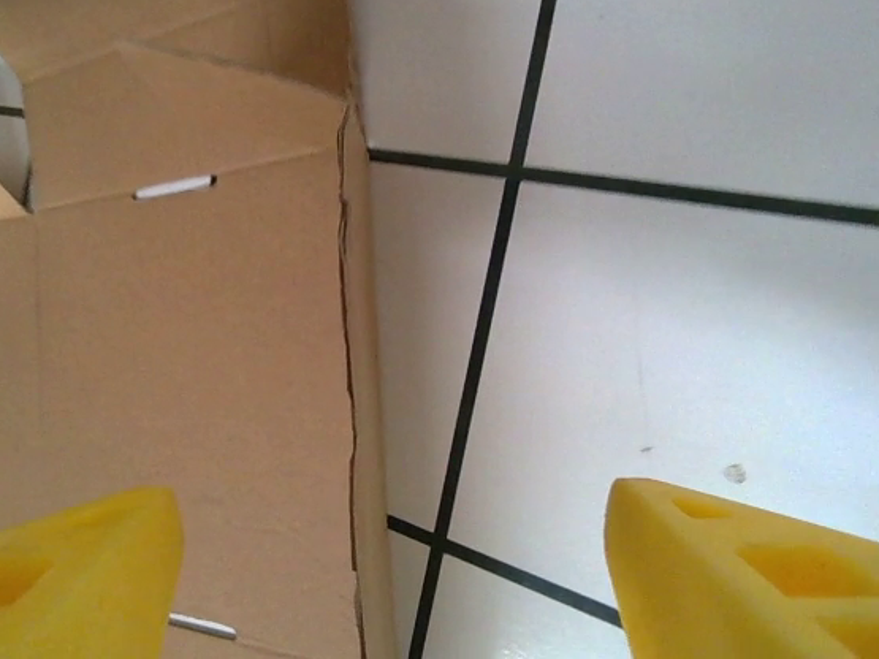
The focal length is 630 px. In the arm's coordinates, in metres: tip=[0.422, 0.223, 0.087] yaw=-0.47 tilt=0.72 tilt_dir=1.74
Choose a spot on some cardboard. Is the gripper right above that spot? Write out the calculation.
Cardboard: at (83, 346)
Going straight down, the gripper lands at: (522, 443)
Error right in the picture ≈ -0.166 m
Error up in the picture ≈ 0.027 m
Picture right, in the arm's axes = (cos(yaw), sin(yaw)) = (cos(-0.47), sin(-0.47)) = (0.892, -0.453)
Picture up, in the arm's axes = (-sin(yaw), cos(yaw)) = (0.453, 0.892)
Move = error right × picture right + error up × picture up = -0.166 × (0.892, -0.453) + 0.027 × (0.453, 0.892) = (-0.136, 0.099) m
New position = tip + move = (0.422, 0.223) + (-0.136, 0.099) = (0.286, 0.322) m
Length of the move = √((-0.136)² + 0.099²) = 0.168 m
Lined up (within 0.02 m)? 0.168 ≥ 0.02, so no
